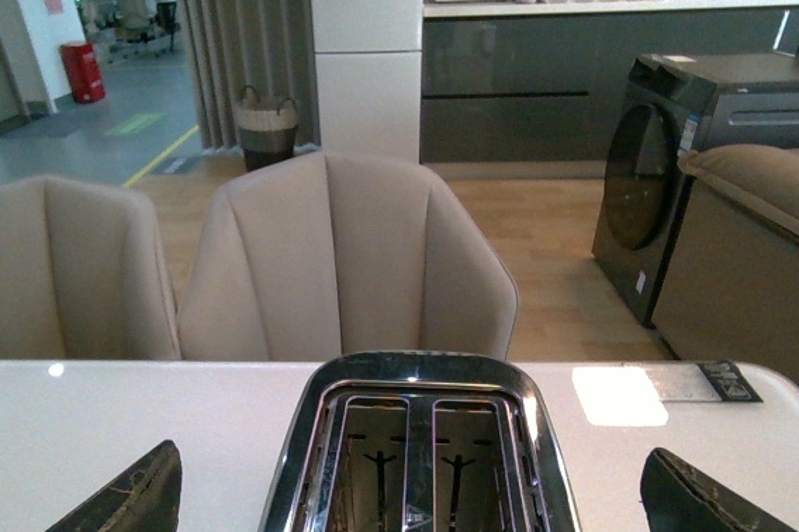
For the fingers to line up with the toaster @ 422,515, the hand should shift 2.0 cm right.
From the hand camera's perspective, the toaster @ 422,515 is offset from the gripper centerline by 14.0 cm down.
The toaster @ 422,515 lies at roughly 27.0 cm from the camera.
